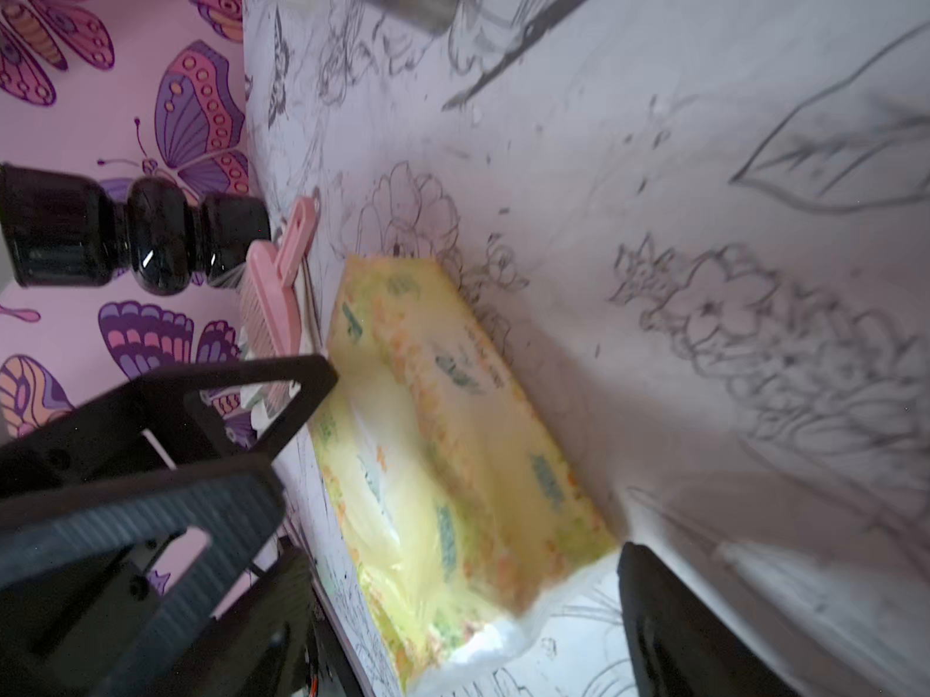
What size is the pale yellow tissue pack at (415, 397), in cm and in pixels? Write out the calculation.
Actual span ≈ 12.3 cm
Endpoints: (356, 257), (517, 636)
Span in pixels = sqrt((517 - 356)^2 + (636 - 257)^2) = 412 px
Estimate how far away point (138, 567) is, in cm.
10.3
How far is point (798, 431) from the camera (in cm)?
8.1
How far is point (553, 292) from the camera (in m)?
0.13
